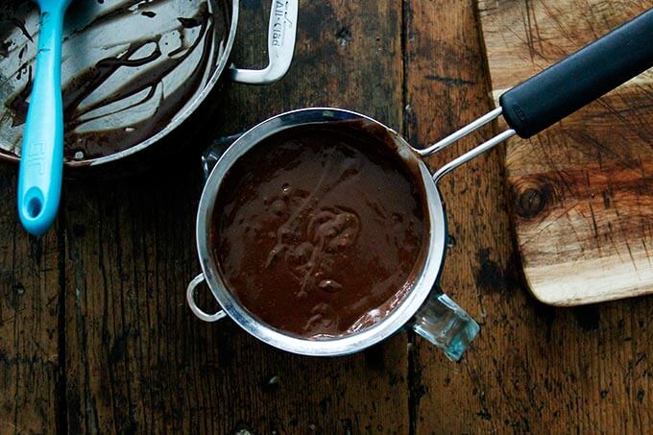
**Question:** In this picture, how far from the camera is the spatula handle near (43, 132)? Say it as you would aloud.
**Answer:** sixty-nine centimetres

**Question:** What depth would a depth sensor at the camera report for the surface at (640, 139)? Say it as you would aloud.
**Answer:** eighty centimetres

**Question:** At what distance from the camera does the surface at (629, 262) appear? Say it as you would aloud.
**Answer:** seventy-nine centimetres

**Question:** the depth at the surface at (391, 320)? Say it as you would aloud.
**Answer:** seventy-four centimetres

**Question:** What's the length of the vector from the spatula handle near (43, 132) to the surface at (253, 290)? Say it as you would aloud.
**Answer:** sixteen centimetres

